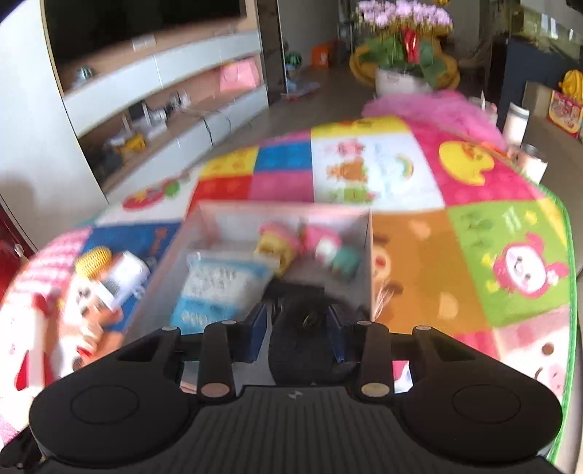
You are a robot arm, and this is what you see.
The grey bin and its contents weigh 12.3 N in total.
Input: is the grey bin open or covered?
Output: The grey bin is open at the top.
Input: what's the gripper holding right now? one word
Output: Nothing
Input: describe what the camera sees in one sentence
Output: A black two-fingered gripper is in front of an open grey bin holding a blue and white packet, a dark object and some colourful items, on a bright patchwork-patterned cloth with more small items to the left and flowers in the background.
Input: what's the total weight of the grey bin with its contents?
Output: The grey bin and its contents weigh 12.3 N.
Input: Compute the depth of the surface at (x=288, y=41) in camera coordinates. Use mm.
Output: The surface at (x=288, y=41) sits about 2734 mm away.
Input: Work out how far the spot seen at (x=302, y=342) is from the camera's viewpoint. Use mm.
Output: That's 173 mm.
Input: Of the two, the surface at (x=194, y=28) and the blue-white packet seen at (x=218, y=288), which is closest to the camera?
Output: The nearer one is the blue-white packet seen at (x=218, y=288).
